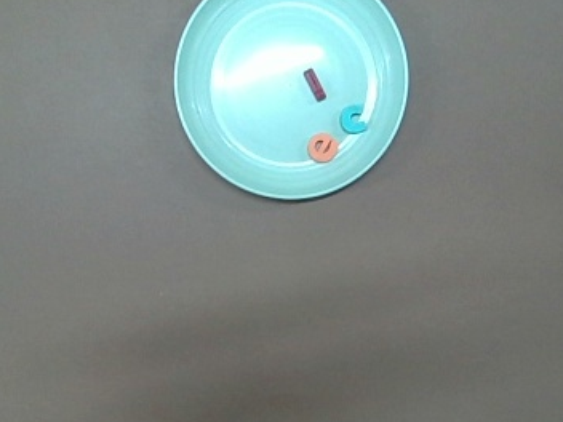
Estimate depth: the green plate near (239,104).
approximately 545 millimeters

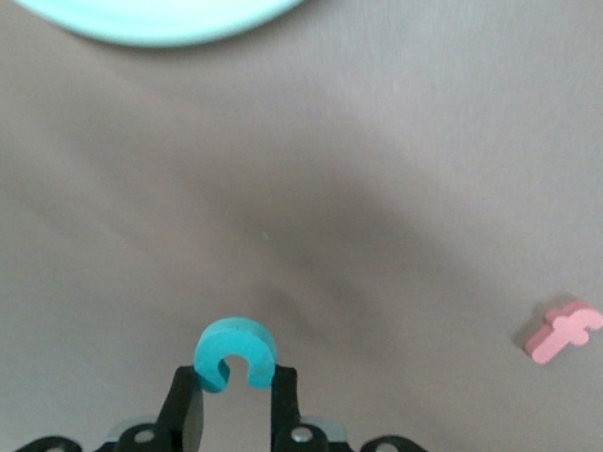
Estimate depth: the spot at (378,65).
approximately 200 millimeters

